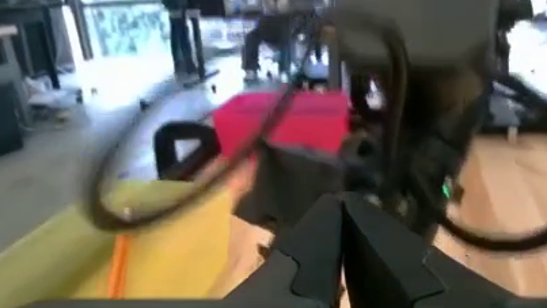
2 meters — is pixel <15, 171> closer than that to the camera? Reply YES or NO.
NO
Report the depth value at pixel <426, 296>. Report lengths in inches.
The depth is 2.3 inches.
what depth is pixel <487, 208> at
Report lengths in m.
Close to 0.443 meters.
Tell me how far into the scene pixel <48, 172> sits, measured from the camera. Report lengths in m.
The depth is 2.765 meters.
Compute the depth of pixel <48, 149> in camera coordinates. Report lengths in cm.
Looks like 315.0 centimeters.
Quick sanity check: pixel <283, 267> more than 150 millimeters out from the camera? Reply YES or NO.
NO
